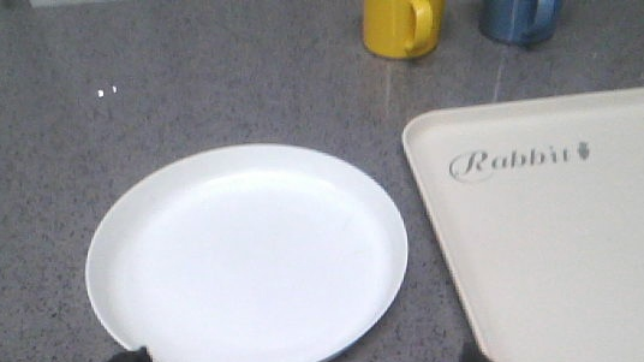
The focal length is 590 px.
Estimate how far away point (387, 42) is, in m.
0.500
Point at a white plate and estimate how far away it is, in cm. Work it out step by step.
Position in the image: (249, 259)
Endpoints: (87, 263), (405, 263)
Apparent size = 405 - 87 = 318 px
Physical size ≈ 18.1 cm
Distance from the camera = focal length × physical size / apparent size = 590 × 18.1 / 318 = 33.6 cm
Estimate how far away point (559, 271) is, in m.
0.335
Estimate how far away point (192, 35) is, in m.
0.554
